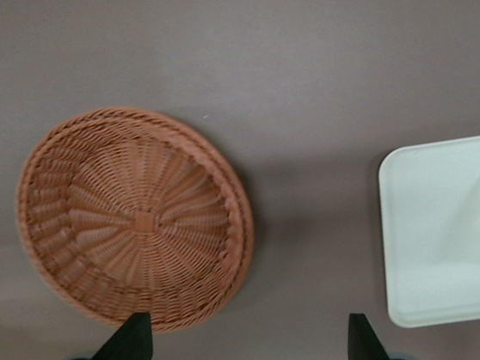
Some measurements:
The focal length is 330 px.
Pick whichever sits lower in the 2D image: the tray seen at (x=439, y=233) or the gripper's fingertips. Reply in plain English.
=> In the 2D image, the gripper's fingertips appear lower than the tray seen at (x=439, y=233).
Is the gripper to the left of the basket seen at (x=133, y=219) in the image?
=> no
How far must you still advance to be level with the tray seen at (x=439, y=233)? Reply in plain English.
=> Roughly 0.291 metres.
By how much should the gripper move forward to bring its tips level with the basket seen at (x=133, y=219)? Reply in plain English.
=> About 0.288 metres.
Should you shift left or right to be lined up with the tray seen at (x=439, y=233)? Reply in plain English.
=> right
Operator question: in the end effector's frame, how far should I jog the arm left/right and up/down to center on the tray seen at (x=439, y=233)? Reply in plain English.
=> It's 0.235 metres to the right and 0.027 metres down.
